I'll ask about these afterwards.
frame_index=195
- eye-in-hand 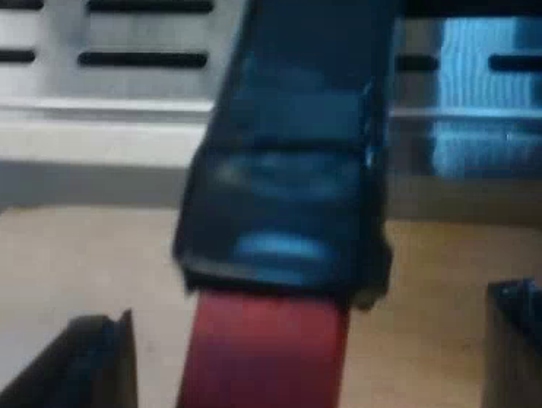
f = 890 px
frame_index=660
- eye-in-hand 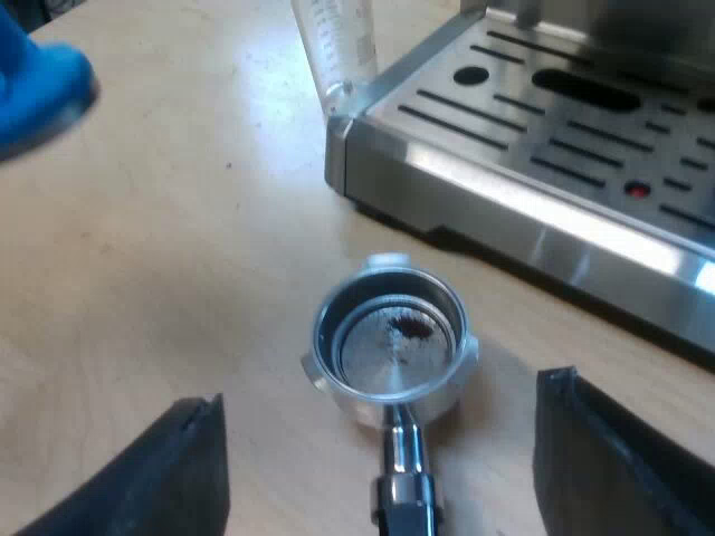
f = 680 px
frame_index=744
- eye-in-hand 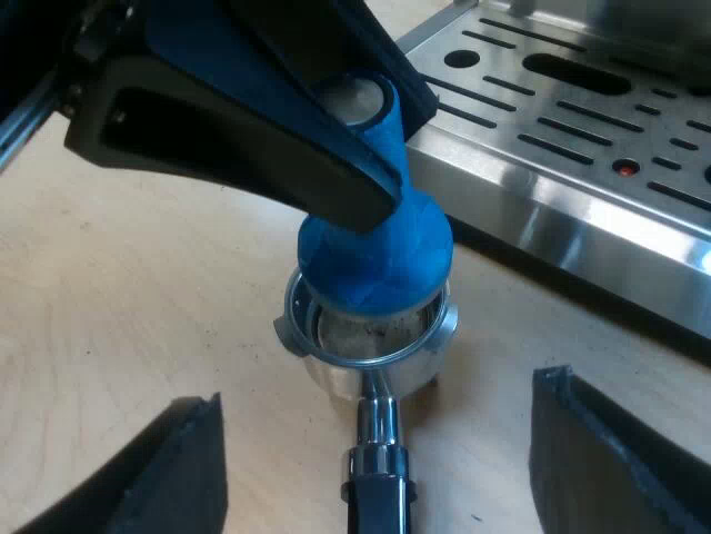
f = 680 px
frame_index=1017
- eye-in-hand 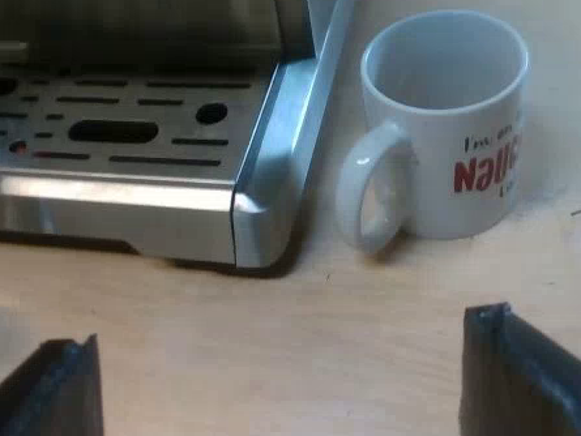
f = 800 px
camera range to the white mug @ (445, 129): 384 mm.
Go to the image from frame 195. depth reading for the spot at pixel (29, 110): 244 mm.
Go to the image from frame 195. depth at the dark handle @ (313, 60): 116 mm.
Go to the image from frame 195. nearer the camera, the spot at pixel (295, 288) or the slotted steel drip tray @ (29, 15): The spot at pixel (295, 288).
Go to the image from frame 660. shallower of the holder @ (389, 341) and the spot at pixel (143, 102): The holder @ (389, 341).
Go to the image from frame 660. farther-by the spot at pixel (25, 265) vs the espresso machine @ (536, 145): 82 mm.
